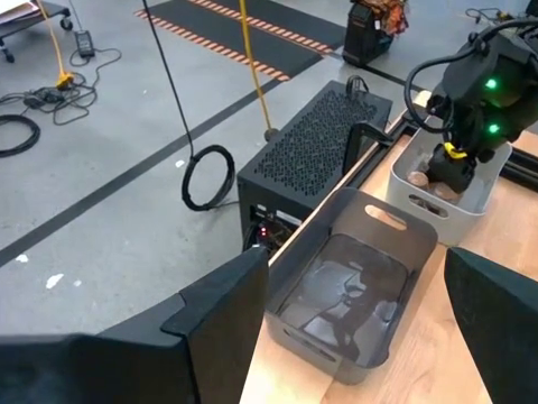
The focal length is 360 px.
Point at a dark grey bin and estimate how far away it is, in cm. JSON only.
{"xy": [345, 273], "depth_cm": 47.1}
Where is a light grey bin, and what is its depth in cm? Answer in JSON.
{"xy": [457, 214], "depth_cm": 46.9}
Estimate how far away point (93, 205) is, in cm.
154.9
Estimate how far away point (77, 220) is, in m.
1.491
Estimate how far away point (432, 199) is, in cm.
47.2
